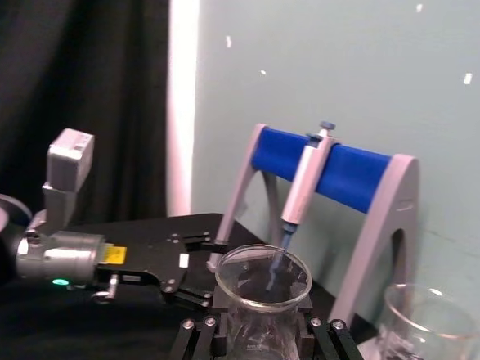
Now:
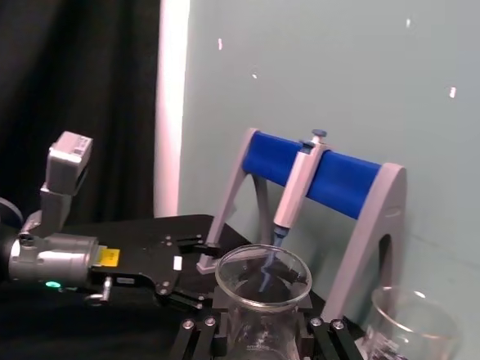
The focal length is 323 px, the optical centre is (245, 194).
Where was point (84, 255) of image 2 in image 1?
[90, 253]
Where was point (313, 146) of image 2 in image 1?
[321, 139]
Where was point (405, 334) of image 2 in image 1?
[421, 333]
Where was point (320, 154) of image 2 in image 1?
[328, 147]
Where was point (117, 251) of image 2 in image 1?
[123, 249]
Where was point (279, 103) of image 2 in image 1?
[288, 98]
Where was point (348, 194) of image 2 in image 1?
[358, 188]
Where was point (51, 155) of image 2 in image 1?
[52, 151]
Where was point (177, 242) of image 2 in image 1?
[184, 240]
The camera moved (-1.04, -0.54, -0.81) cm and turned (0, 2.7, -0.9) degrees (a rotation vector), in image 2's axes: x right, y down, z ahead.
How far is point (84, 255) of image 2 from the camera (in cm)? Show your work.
Match in image 1: (90, 253)
Lens distortion: small
With the camera's turn undone = (90, 253) rotated by (0, -2.7, 0.9) degrees = (70, 252)
Disparity in x = 70 − 84 = -14 px
Pixels from centre = 70 − 245 = -175 px
Depth = (focal length × move right − pixels from centre × move ahead) ÷ disparity = (323 × (-1.04) − (-175) × (-0.81)) ÷ (-14) = (-335.92 − 141.75) ÷ (-14) = -477.67 ÷ (-14) = 34.1 cm
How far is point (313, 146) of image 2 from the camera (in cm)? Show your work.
Match in image 1: (321, 139)
Lens distortion: small
With the camera's turn undone = (321, 139) rotated by (0, -2.7, 0.9) degrees = (306, 141)
Disparity in x = 306 − 313 = -7 px, too small to triangulate
Depth by eye ≈ 41.6 cm
